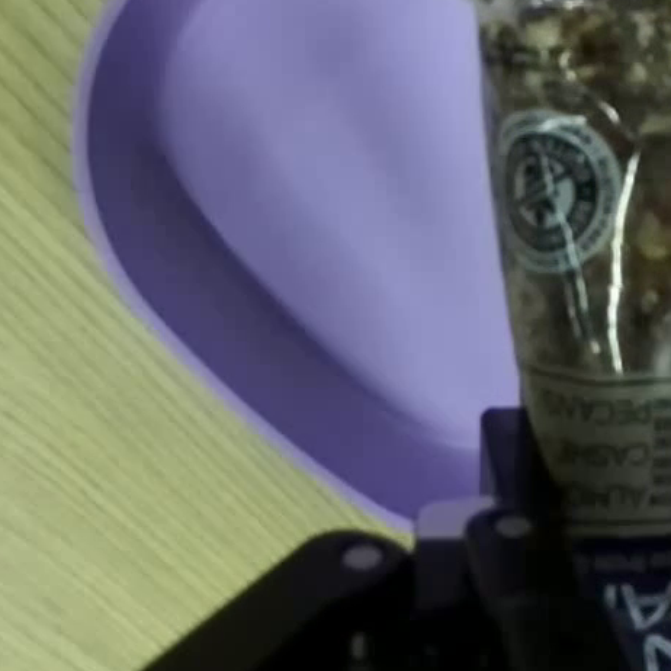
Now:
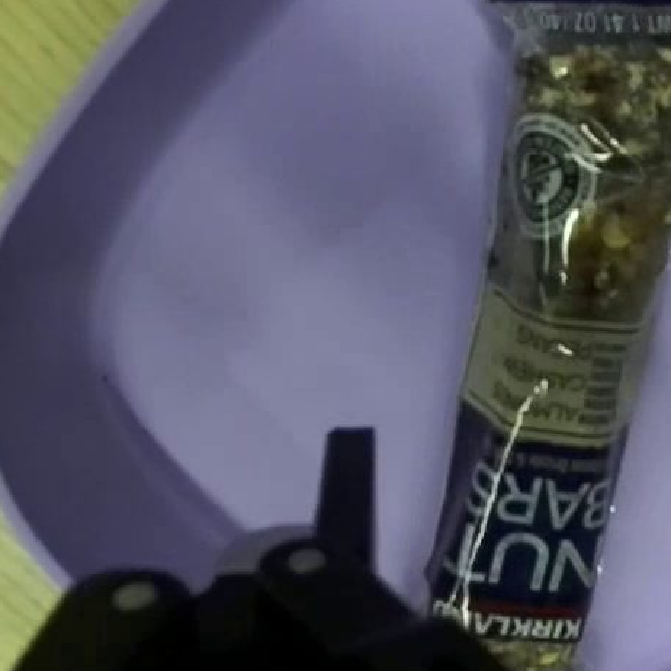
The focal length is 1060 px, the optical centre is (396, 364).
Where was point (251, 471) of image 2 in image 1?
[276, 245]
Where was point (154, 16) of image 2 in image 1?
out of view
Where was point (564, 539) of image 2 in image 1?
moved
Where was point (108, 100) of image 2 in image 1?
out of view
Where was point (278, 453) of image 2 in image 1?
[298, 230]
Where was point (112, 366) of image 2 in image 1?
[167, 151]
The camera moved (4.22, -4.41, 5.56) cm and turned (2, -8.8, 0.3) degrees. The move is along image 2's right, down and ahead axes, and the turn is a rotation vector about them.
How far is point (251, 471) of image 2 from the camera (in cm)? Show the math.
Same point in image 1: (276, 245)
Lens distortion: small
Corrected for the turn = (276, 245) rotated by (-2, 8.8, -0.3) degrees = (439, 283)
Disparity in x = 439 − 251 = 188 px
Pixels from centre = 439 − 396 = 43 px
Depth = (focal length × move right − pixels from centre × move ahead) ÷ disparity = (1060 × 4.22 − 43 × 5.56) ÷ 188 = (4473.2 − 239.08) ÷ 188 = 4234.12 ÷ 188 = 22.5 cm
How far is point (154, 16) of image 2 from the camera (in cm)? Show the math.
Same point in image 1: out of view, so can't triangulate
Depth by eye ≈ 17.0 cm
